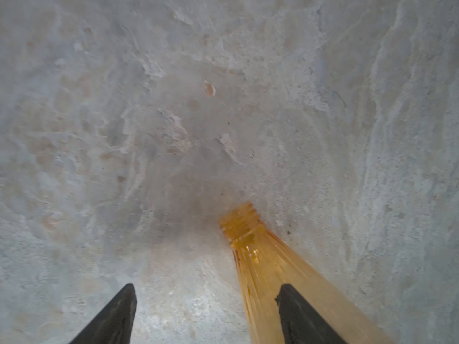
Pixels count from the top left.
Tell me the distance from the viewpoint to the orange bottle. Use a full sentence.
In this image, the depth of the orange bottle is roughly 14.6 centimeters.
I need to line up with the orange bottle. How far sideways? Use a full sentence.
I need to move sideways to line up with the orange bottle, and the move is 4.7 centimeters right.
